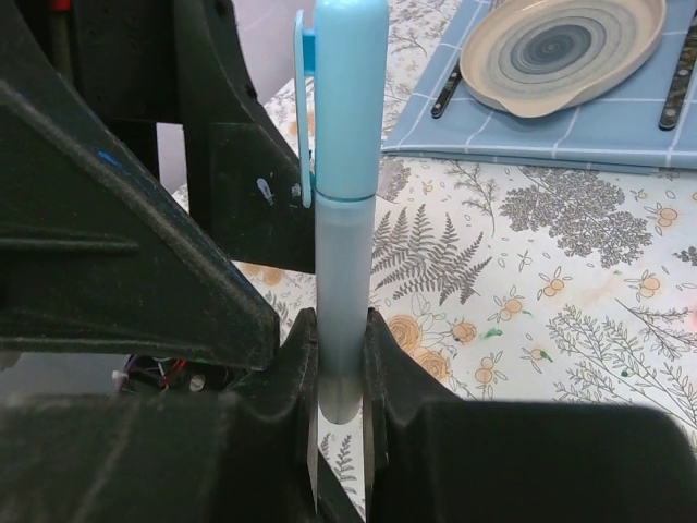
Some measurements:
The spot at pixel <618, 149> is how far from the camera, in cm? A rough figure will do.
Maybe 34 centimetres.
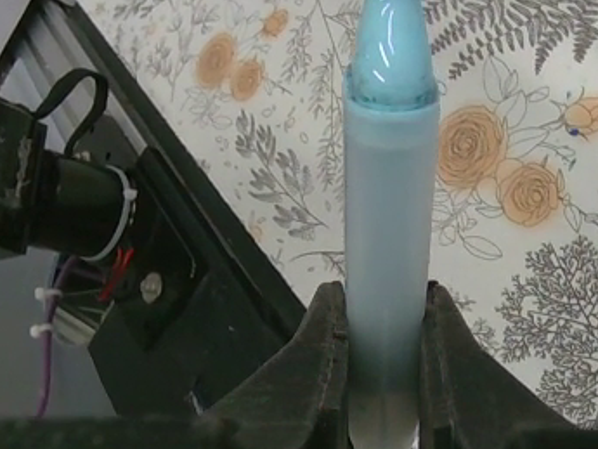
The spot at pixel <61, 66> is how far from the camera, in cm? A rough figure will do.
Maybe 62 centimetres.
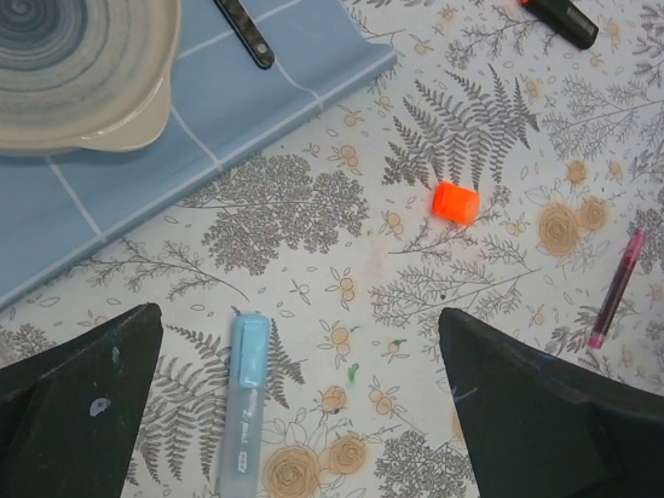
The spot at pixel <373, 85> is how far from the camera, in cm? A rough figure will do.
Maybe 36 centimetres.
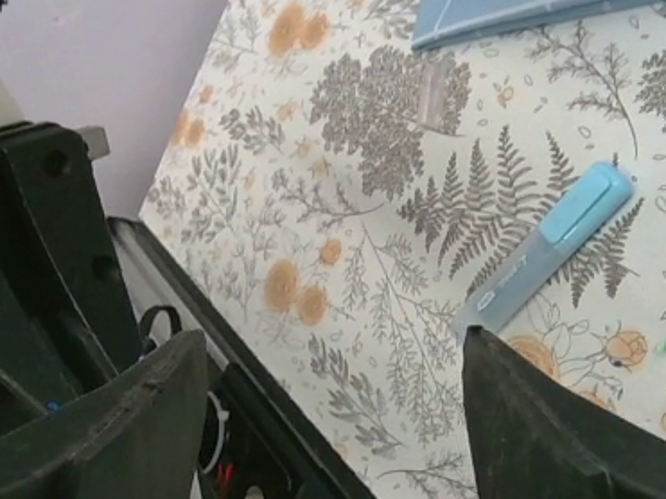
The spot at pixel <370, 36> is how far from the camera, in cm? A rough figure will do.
Maybe 51 centimetres.
